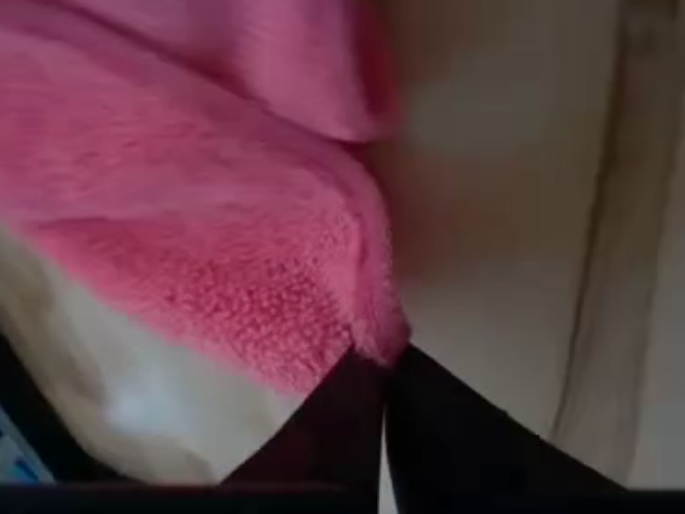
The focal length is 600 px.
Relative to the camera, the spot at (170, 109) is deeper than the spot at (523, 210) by 2.4cm.
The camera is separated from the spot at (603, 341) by 9.4cm.
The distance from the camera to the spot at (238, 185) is 11.4cm.
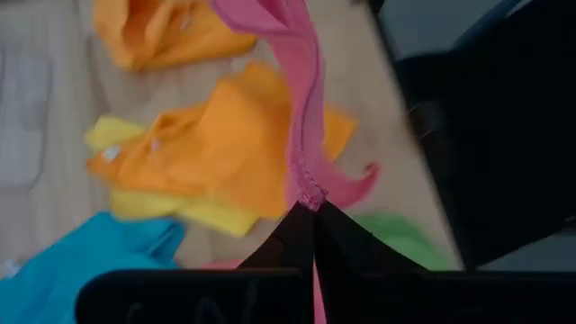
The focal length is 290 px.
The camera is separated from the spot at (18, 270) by 41.1cm.
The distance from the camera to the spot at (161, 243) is 41.0cm.
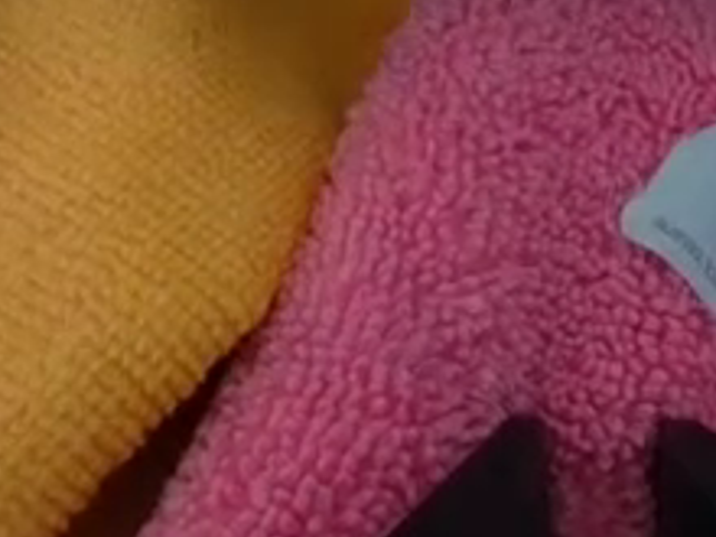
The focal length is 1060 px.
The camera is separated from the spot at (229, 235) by 11.1cm.
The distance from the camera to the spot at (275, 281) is 11.3cm.
